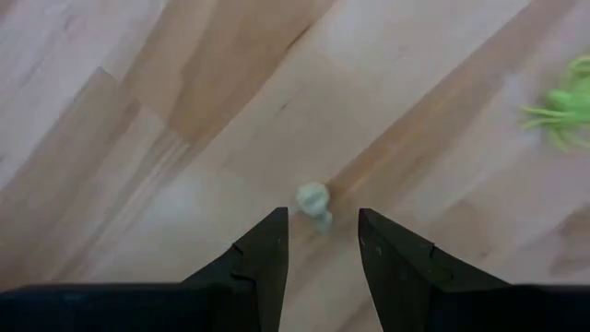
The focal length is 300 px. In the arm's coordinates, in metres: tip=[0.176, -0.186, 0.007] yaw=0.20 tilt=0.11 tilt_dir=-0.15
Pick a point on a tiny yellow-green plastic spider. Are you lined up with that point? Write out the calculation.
Tiny yellow-green plastic spider: pixel (562, 118)
Spot straight below the gripper: (322, 211)
Error right in the picture ~ 0.094 m
Error up in the picture ~ 0.034 m
Picture right, in the arm's axes = (cos(yaw), sin(yaw)) = (cos(0.20), sin(0.20)) = (0.980, 0.199)
Picture up, in the arm's axes = (-sin(yaw), cos(yaw)) = (-0.199, 0.980)
Move = error right * picture right + error up * picture up = 0.094 * (0.980, 0.199) + 0.034 * (-0.199, 0.980) = (0.085, 0.052) m
Target = tip + move = (0.176, -0.186) + (0.085, 0.052) = (0.261, -0.134) m
Length of the move = sqrt(0.085**2 + 0.052**2) = 0.100 m
Lined up (within 0.02 m)? 0.100 >= 0.02, so no
